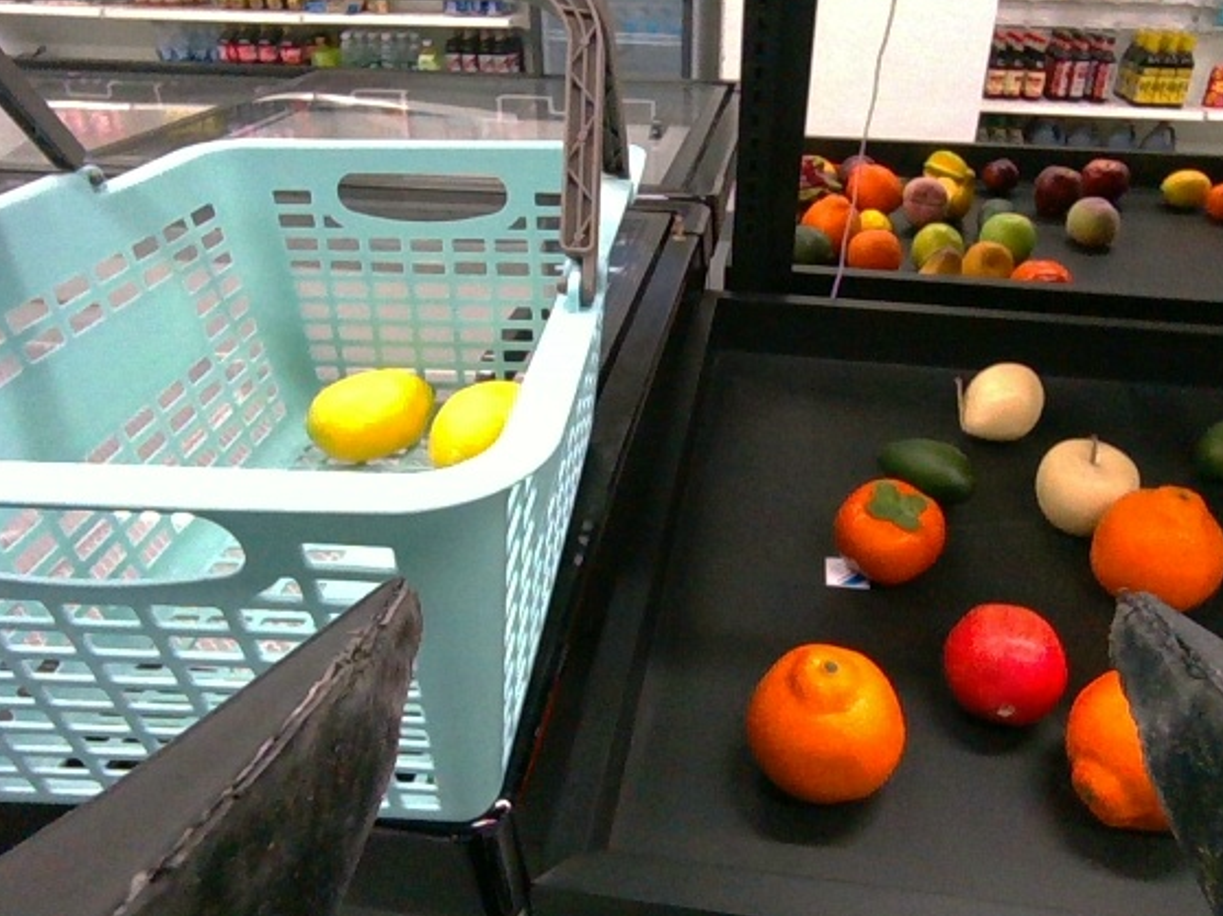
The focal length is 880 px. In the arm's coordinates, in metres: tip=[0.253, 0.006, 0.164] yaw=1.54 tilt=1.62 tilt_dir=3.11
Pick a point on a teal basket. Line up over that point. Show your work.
Teal basket: at (275, 557)
Where the gripper would land: below the image
Gap right in the image ≈ -0.121 m
Gap up in the image ≈ 0.117 m
Image right, in the arm's axes = (cos(yaw), sin(yaw)) = (cos(1.54), sin(1.54)) = (0.031, 1.000)
Image up, in the arm's axes = (-sin(yaw), cos(yaw)) = (-1.000, 0.031)
Move = gap right · image right + gap up · image up = -0.121 · (0.031, 1.000) + 0.117 · (-1.000, 0.031) = (-0.121, -0.117) m
New position = tip + move = (0.253, 0.006) + (-0.121, -0.117) = (0.132, -0.111) m
Length of the move = √((-0.121)² + (-0.117)²) = 0.168 m
Lined up to begin with (within 0.02 m)? 0.168 ≥ 0.02, so no
